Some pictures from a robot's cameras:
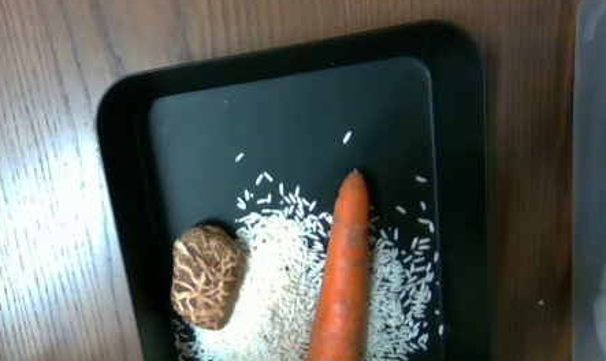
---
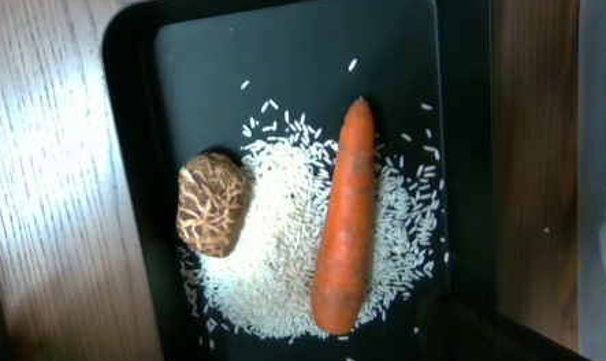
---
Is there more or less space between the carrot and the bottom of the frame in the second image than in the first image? more
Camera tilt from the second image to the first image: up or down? up
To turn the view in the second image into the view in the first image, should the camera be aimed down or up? up
